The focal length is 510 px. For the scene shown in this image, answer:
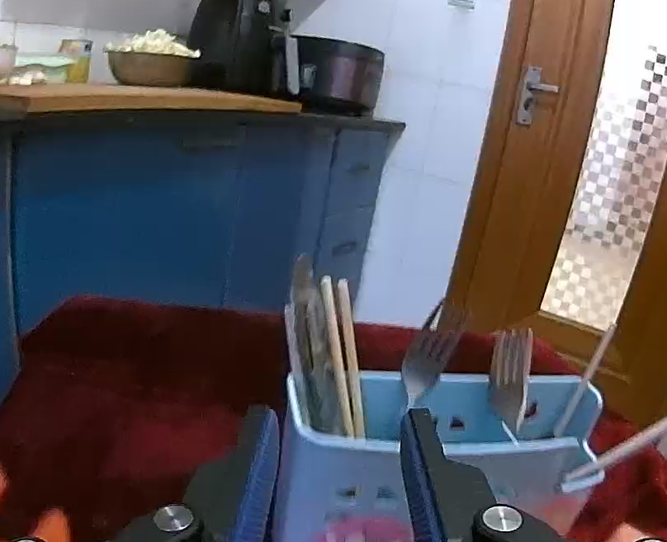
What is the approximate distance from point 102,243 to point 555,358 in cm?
61.5

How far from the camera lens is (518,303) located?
1.52m

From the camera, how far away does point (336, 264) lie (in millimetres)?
1485

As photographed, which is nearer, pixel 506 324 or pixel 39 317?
pixel 39 317

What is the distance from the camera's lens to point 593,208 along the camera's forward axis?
4.486 feet

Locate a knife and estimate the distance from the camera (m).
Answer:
[315,357], 0.254 m

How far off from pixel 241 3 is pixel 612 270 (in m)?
1.26

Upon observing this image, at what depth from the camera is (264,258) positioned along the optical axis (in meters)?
1.10

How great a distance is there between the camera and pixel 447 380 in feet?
0.92

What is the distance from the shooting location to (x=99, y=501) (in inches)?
10.71

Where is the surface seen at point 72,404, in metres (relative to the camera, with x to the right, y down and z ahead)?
(-0.198, 0.099, 0.341)

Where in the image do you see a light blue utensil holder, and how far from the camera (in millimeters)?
[355, 507], 224 millimeters

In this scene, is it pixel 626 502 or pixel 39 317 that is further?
pixel 39 317

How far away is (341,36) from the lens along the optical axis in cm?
156.3

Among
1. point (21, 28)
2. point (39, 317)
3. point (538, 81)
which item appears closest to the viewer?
point (39, 317)

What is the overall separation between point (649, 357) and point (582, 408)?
53.80 inches

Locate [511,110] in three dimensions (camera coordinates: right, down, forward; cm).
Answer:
(52.3, -47.7, 139.6)

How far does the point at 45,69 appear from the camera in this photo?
837 mm

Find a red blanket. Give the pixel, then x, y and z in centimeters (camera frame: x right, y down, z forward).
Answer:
(125, 409), at (-15.8, 10.4, 35.3)

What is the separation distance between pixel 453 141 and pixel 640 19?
2.344ft
